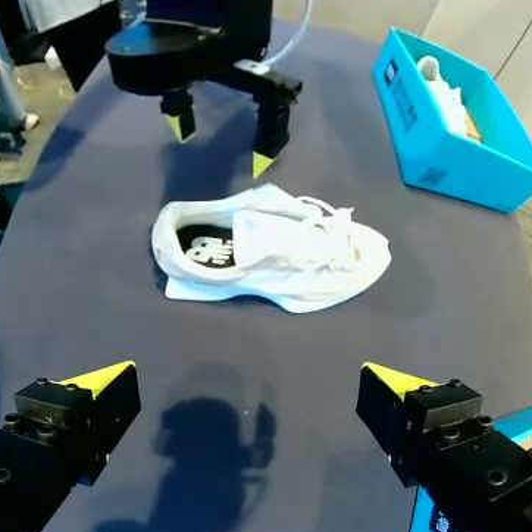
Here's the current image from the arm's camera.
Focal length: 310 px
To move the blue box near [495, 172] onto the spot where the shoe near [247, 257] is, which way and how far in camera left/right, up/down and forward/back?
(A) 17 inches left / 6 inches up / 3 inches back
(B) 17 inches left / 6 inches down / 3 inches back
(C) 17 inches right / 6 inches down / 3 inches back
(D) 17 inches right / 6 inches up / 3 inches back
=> (B) 17 inches left / 6 inches down / 3 inches back
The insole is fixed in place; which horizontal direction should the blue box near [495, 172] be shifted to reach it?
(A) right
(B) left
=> (B) left
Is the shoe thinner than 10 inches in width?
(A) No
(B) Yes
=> (B) Yes
